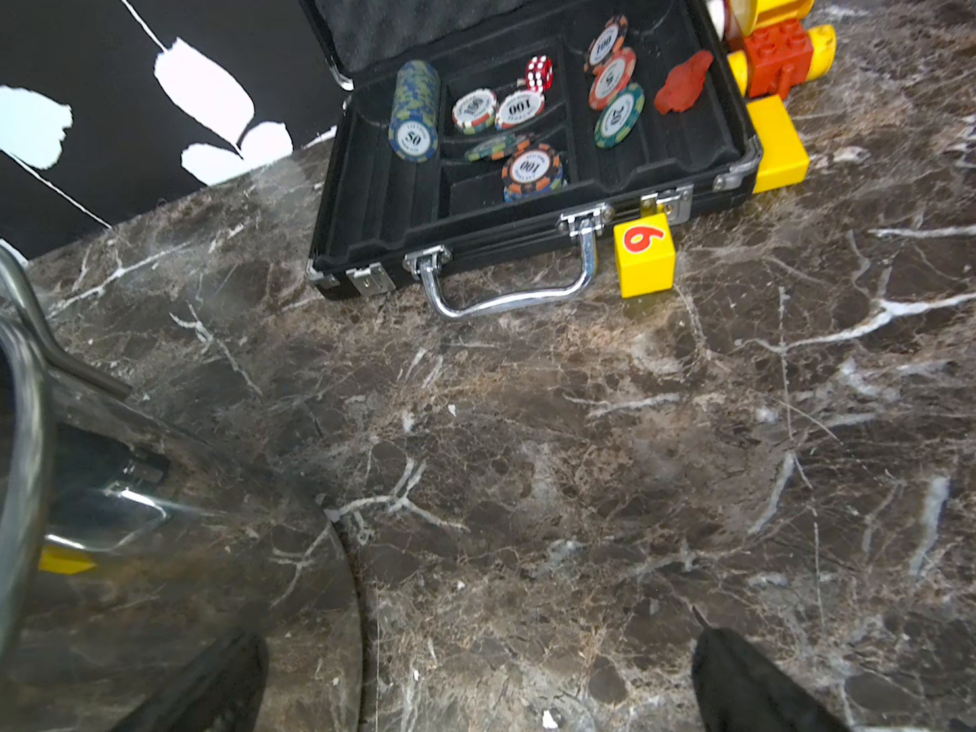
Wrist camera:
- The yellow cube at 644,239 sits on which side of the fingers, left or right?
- right
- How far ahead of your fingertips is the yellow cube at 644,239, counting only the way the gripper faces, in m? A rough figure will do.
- 0.18 metres
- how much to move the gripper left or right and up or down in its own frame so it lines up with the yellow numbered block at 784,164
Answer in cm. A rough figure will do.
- 17 centimetres to the right, 8 centimetres up
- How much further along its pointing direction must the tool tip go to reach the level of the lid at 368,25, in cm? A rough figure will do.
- 38 centimetres
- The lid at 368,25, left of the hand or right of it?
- left
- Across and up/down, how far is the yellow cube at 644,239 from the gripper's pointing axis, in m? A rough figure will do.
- 0.09 metres to the right, 0.05 metres up
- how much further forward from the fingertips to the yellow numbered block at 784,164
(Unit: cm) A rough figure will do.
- 20 centimetres
